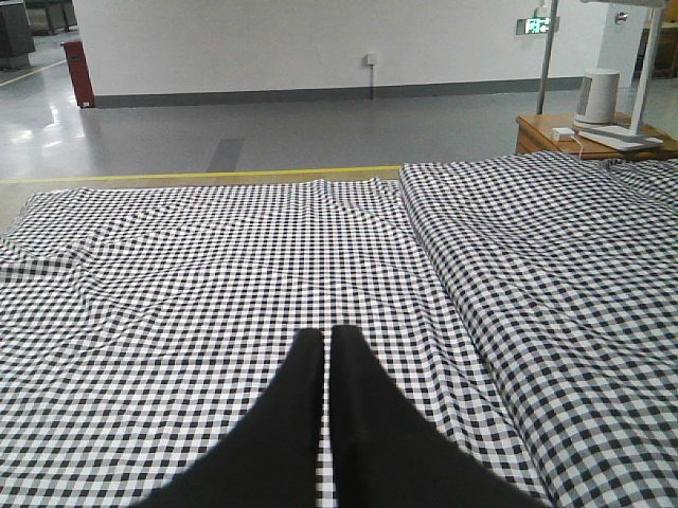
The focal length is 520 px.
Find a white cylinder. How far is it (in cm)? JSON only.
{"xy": [596, 106], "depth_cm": 183.1}
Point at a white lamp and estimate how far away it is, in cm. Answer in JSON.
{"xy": [625, 140], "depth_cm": 168.0}
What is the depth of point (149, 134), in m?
3.866
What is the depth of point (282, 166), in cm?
315.6
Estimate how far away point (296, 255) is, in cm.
110.7
